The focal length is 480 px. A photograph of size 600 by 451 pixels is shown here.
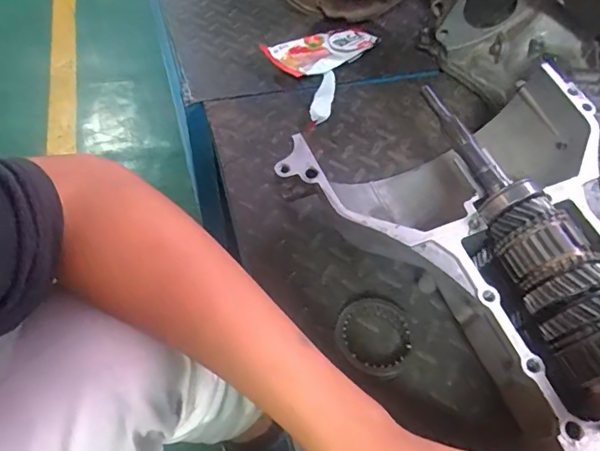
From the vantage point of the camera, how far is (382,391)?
42.0 cm

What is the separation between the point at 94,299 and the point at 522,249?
298 mm

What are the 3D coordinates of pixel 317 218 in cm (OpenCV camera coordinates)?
(1.9, -0.8, 51.4)

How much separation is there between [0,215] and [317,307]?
27.5 centimetres

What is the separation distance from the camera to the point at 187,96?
0.66m

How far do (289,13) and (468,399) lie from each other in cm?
66.0

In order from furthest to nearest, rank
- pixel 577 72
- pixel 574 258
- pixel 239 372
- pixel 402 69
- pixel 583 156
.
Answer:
1. pixel 402 69
2. pixel 577 72
3. pixel 583 156
4. pixel 574 258
5. pixel 239 372

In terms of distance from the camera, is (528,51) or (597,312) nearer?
(597,312)

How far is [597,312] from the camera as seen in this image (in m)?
0.31

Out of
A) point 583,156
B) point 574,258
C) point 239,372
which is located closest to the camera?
point 239,372

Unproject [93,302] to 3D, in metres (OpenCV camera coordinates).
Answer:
(-0.134, 0.050, 0.312)

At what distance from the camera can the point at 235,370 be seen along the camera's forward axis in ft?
0.98

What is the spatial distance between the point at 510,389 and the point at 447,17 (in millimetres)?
487

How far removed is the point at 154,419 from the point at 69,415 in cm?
6.0

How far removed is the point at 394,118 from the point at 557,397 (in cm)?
41.0

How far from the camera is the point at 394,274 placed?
0.48 m

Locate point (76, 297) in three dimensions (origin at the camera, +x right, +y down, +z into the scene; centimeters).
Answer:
(-14.4, 4.7, 31.2)

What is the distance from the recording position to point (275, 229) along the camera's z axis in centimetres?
50.9

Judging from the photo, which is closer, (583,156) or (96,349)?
(96,349)

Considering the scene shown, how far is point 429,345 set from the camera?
17.34 inches

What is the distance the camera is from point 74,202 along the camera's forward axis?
30.0 centimetres

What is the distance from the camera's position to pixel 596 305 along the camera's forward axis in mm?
316
